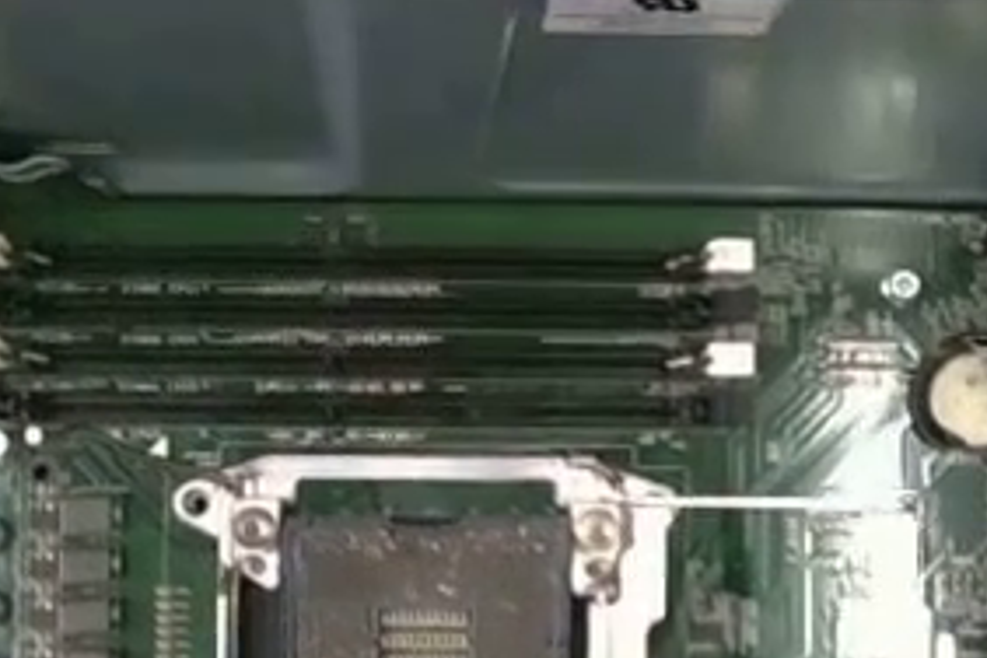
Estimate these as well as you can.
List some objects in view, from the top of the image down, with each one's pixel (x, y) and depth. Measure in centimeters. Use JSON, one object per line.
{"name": "black memory slot", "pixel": [75, 260], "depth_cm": 28.8}
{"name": "black memory slot", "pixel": [215, 348], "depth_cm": 28.8}
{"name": "black memory slot", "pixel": [362, 365], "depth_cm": 28.9}

